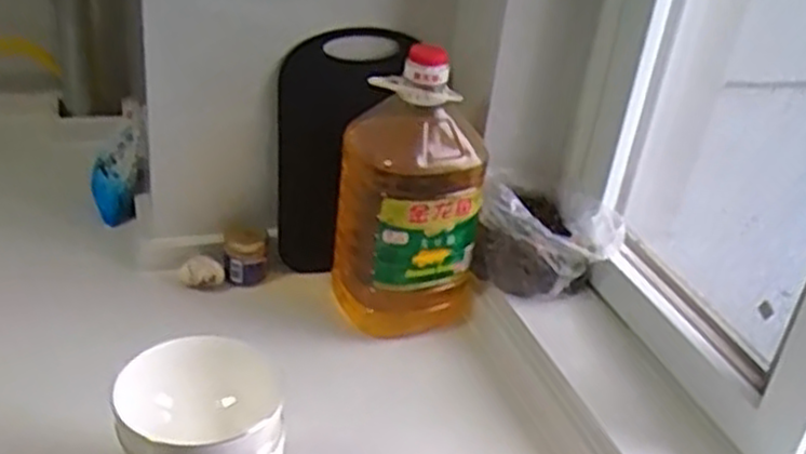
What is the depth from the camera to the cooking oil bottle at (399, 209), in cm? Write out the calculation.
Edges: (423, 43), (399, 336)
Actual span across the view: about 34.3 cm
Span in pixels = sqrt((423 - 399)^2 + (336 - 43)^2) = 294 px
Focal length: about 840 px
Distance = focal length * actual span / span in pixels = 840 * 34.3 / 294 = 98.0 cm
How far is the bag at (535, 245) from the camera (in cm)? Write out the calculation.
Edges: (479, 215), (622, 242)
Actual span across the view: about 17.6 cm
Span in pixels = sqrt((622 - 479)^2 + (242 - 215)^2) = 146 px
Distance = focal length * actual span / span in pixels = 840 * 17.6 / 146 = 101.3 cm
